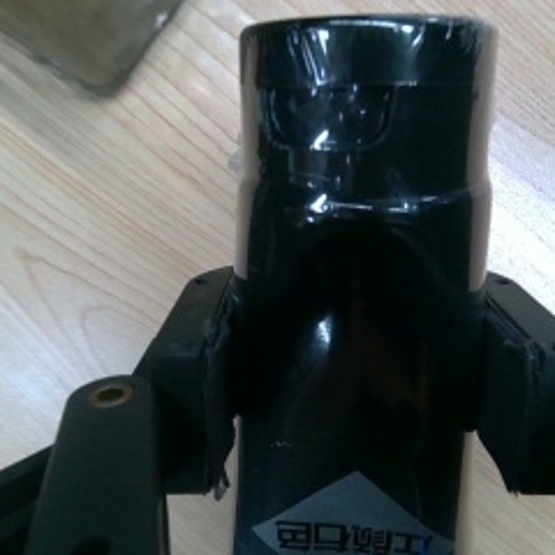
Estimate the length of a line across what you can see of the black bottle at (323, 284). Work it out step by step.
True size ≈ 3.7 cm
Edge pixels: (237, 281), (480, 290)
Size in the image = √((480 - 237)² + (290 - 281)²) = 243 px
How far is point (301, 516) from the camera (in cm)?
7.6
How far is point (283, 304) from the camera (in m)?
0.07
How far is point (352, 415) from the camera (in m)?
0.07
